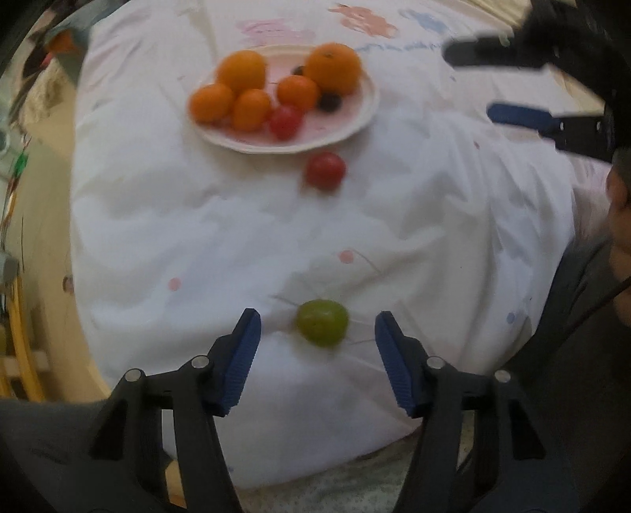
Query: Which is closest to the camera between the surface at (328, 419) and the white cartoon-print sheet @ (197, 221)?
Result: the surface at (328, 419)
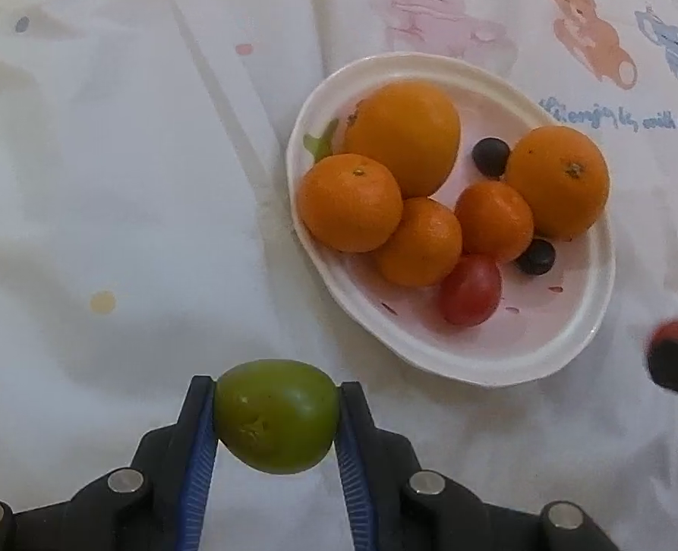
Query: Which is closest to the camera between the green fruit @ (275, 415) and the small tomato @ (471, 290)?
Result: the green fruit
